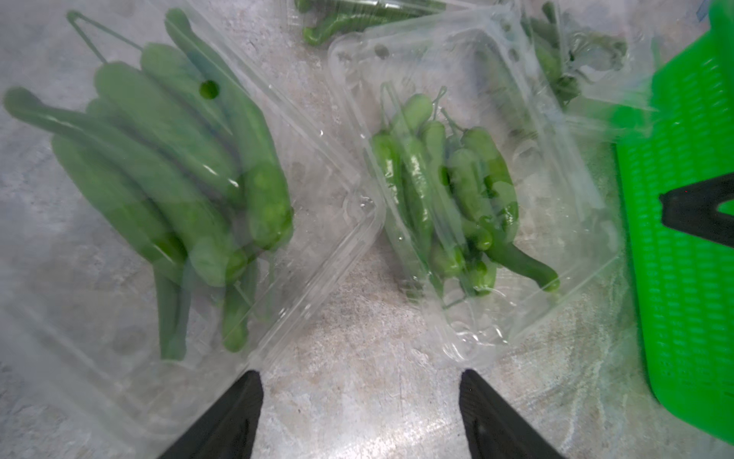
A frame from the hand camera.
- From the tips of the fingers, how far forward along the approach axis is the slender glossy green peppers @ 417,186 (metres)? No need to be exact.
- 0.10 m
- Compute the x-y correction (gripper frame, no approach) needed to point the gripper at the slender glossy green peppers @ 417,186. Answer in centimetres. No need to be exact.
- Right: 4 cm, then up: 4 cm
